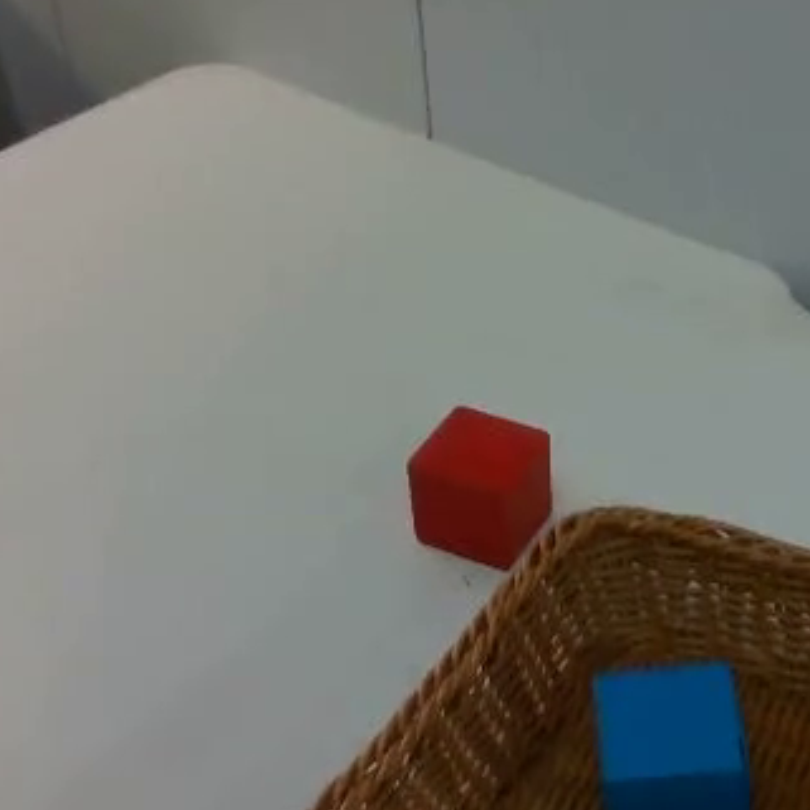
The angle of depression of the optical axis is 36 deg.
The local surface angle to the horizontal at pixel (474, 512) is 87 deg.
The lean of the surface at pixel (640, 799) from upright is 0 deg.
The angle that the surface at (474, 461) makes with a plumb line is 89 deg.
